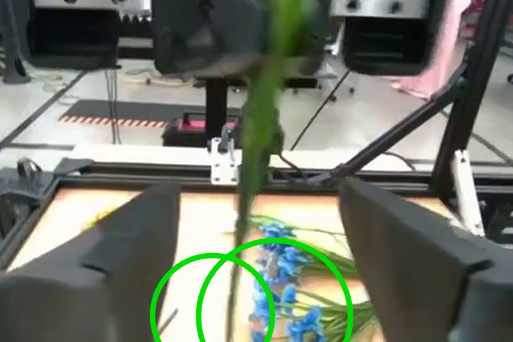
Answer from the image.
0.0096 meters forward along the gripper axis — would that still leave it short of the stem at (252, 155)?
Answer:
yes
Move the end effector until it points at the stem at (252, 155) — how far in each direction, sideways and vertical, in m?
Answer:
left: 0.002 and up: 0.005
